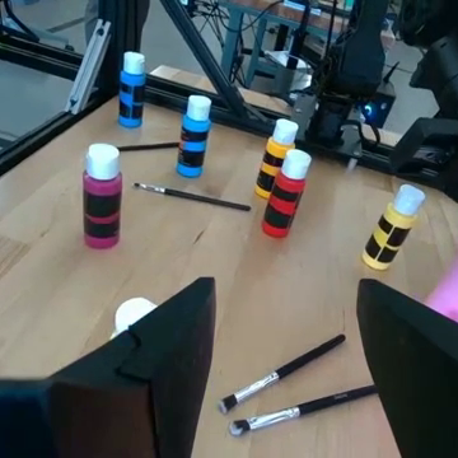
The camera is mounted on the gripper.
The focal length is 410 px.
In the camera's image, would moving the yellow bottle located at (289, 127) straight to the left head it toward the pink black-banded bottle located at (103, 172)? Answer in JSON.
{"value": "yes"}

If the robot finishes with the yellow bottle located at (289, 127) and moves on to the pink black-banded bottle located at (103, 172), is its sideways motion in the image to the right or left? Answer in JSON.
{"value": "left"}

